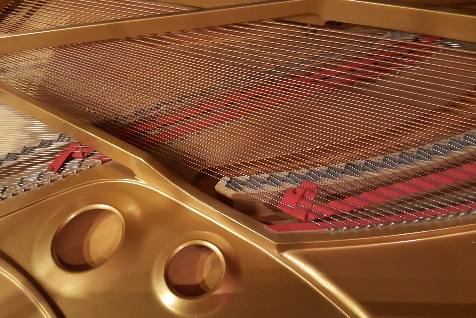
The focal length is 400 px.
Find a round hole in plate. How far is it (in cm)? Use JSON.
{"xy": [88, 238], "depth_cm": 45.6}
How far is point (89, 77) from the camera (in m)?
0.549
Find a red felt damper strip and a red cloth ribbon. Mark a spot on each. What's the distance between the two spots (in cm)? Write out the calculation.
Red felt damper strip: at (261, 93), depth ≈ 48.6 cm
Red cloth ribbon: at (74, 154), depth ≈ 51.8 cm
Offset across the image ≈ 24.8 cm
Depth offset = 51.8 - 48.6 = 3.2 cm
Distance = √(offset across the image² + depth offset²) = √(24.8² + 3.2²) = 25.0 cm
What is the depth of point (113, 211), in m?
0.451
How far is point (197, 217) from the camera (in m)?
0.424
